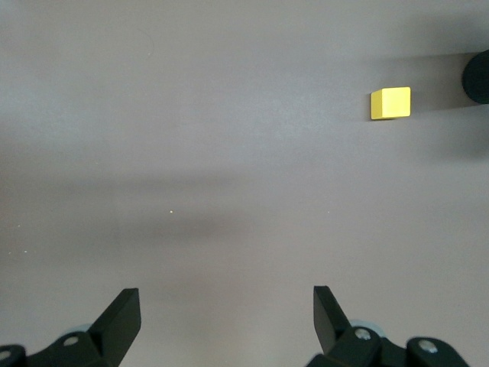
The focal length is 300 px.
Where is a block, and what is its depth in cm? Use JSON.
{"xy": [391, 102], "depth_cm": 51.2}
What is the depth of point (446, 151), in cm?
56.8
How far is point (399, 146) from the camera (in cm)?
56.7
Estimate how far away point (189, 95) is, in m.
0.555
